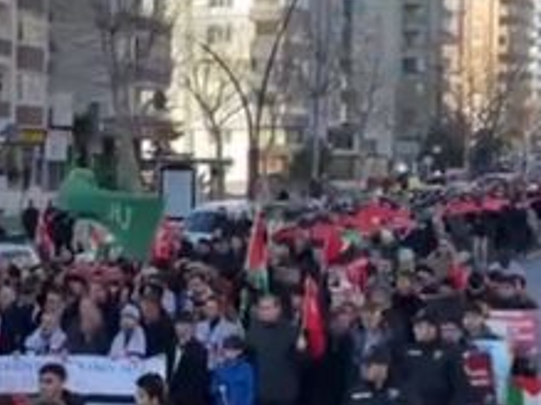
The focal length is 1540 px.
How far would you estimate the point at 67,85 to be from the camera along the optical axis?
236 feet

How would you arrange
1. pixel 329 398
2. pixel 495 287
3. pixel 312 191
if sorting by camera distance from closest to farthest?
pixel 329 398, pixel 495 287, pixel 312 191

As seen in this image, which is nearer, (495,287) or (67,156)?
(495,287)

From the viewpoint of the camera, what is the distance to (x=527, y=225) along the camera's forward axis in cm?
4278

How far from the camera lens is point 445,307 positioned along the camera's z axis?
45.7 feet

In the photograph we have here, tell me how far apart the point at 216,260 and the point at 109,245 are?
1.64m

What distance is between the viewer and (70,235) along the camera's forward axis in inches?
1292

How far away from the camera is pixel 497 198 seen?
43294mm

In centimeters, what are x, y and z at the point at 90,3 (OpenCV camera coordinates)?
(-750, -830, 6367)

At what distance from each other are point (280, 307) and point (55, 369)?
492cm

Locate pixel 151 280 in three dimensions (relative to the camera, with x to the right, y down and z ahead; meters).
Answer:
(-1.19, 0.79, 15.48)

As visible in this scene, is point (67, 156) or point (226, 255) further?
point (67, 156)

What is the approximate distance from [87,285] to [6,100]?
50.2m

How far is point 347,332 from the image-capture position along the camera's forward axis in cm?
1388

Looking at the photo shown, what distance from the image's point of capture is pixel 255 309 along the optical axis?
14042 mm

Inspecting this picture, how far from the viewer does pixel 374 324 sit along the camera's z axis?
13914mm

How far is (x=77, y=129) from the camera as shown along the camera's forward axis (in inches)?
2842

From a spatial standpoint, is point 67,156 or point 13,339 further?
point 67,156

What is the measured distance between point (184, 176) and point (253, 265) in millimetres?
30071

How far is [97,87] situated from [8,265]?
2191 inches

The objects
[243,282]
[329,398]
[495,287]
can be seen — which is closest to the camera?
[329,398]

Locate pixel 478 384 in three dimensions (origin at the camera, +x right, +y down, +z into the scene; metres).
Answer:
(1.73, 1.52, 13.18)

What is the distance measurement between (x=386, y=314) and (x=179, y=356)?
2.13 meters
